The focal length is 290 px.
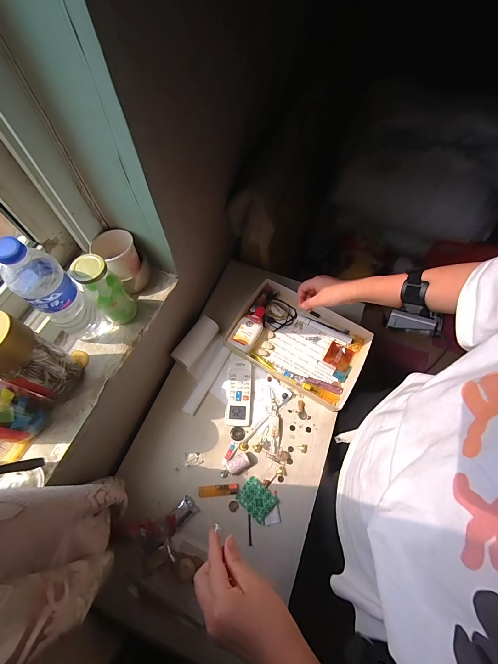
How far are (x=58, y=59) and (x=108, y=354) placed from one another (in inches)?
14.85

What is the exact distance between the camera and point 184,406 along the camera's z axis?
0.643m

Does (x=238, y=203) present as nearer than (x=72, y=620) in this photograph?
No

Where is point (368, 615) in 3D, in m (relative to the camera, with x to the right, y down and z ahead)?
(0.149, 0.352, 0.357)

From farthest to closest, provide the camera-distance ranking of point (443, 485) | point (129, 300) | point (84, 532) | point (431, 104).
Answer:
point (431, 104)
point (129, 300)
point (84, 532)
point (443, 485)

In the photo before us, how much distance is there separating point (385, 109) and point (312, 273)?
0.498 meters

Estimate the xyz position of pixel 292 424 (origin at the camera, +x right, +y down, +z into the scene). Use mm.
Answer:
(98, 207, 639)

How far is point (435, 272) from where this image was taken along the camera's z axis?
42.9 cm

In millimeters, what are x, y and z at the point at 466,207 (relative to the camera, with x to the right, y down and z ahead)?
(749, -430, 992)

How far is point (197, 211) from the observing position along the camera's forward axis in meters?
0.746

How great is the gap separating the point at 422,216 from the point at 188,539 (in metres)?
1.218

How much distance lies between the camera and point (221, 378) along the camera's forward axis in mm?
676

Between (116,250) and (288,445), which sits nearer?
(116,250)

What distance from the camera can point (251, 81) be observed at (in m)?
0.660

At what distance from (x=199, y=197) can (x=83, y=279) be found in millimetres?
429

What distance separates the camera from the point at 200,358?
2.272ft

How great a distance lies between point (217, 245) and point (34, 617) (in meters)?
0.720

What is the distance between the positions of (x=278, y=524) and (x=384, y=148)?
42.93 inches

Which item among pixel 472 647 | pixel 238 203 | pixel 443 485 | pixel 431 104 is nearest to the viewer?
pixel 472 647

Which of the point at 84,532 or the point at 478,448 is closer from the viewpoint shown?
the point at 478,448

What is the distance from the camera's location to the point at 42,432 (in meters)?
0.439

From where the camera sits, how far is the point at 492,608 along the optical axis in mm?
177

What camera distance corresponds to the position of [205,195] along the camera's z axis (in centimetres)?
72.1
